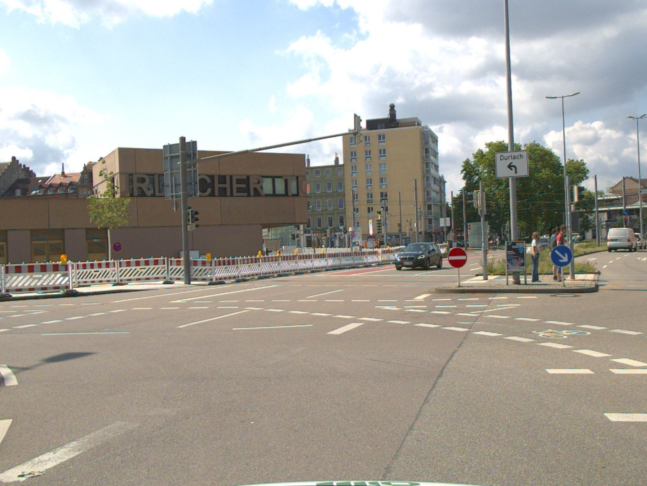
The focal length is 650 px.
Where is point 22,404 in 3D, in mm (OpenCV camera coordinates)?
(-2901, 1488, 6355)

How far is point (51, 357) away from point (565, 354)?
23.0ft

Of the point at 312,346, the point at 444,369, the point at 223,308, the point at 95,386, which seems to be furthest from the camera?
the point at 223,308

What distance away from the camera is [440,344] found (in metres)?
9.60

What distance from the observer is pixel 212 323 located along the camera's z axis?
12.7 meters

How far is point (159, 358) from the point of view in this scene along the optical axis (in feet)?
29.1

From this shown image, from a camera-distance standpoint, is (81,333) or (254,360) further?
(81,333)

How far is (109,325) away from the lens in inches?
504

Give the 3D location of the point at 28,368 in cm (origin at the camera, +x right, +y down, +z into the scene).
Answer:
(-370, 150, 828)

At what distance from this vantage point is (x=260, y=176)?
147 feet

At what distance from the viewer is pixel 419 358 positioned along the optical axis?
8.41 meters

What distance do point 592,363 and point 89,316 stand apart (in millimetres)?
10751

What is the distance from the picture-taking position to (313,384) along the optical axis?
7182 mm

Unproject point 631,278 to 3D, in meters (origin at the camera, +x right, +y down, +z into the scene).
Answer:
(10.79, 1.17, 22.70)

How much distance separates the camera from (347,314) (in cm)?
1369

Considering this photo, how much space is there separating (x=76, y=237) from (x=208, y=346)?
31983 mm

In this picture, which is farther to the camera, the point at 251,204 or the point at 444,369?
the point at 251,204

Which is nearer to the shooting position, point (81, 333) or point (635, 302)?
point (81, 333)

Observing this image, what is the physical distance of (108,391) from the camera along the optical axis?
6.89 meters

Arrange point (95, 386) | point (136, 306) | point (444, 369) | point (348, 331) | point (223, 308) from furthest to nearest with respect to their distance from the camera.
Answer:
1. point (136, 306)
2. point (223, 308)
3. point (348, 331)
4. point (444, 369)
5. point (95, 386)

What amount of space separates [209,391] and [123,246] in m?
35.3

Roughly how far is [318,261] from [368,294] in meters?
20.6

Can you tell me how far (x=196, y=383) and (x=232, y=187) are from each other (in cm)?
3737
